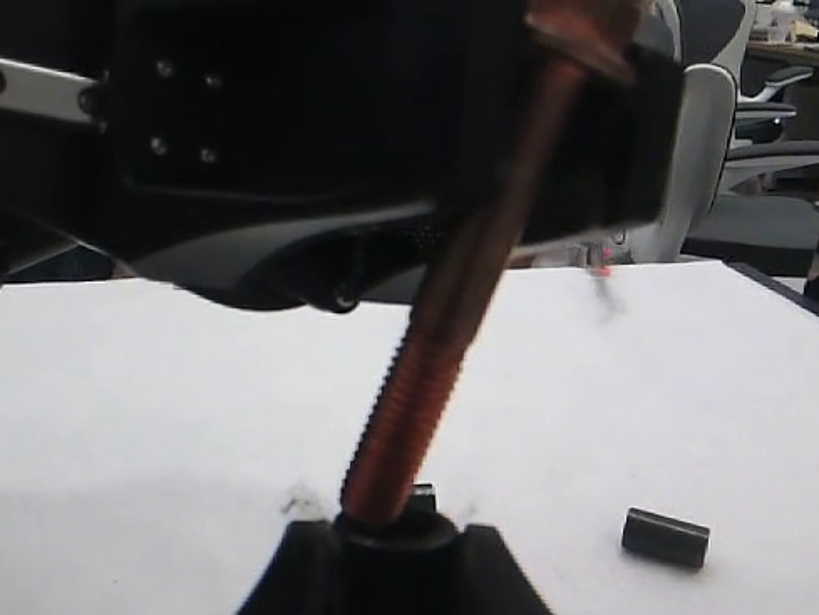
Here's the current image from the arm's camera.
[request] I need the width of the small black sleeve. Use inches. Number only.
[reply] 0.8
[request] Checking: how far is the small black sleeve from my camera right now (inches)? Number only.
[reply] 13.5
